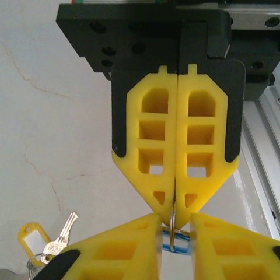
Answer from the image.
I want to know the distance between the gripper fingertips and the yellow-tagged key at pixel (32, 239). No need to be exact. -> Distance from the claw tips to the yellow-tagged key at pixel (32, 239) is estimated at 21 centimeters.
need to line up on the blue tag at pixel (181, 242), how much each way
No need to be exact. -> To face the blue tag at pixel (181, 242) head-on, the hand should translate 0 centimeters to the right and 1 centimeter down.
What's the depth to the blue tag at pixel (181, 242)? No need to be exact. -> The blue tag at pixel (181, 242) sits 10 centimeters from the camera.
